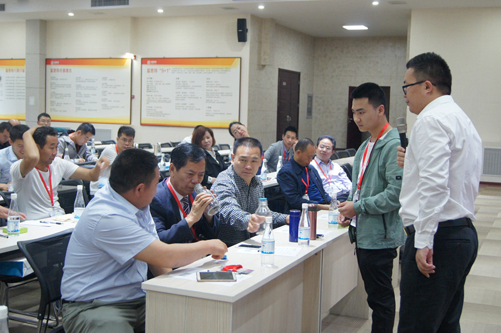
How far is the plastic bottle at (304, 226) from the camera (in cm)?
337.0
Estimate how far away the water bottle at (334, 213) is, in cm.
405.7
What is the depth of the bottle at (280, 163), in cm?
735.2
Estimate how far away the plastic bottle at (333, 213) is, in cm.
405.7
